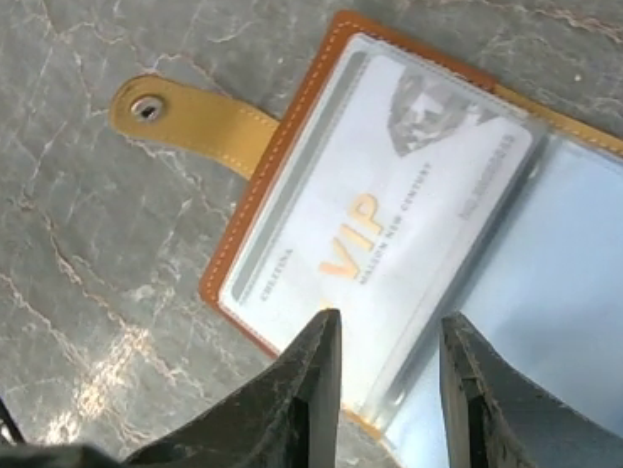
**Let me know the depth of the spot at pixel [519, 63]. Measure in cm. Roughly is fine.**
Approximately 18 centimetres.

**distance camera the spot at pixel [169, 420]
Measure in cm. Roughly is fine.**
The camera is 23 centimetres from the spot at pixel [169, 420].

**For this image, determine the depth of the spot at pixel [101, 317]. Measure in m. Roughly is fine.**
It's about 0.26 metres away.

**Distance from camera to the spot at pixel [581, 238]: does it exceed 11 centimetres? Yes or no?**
Yes.

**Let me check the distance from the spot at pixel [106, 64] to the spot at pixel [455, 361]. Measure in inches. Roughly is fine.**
About 8 inches.

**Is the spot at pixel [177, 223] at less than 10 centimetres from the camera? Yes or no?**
No.

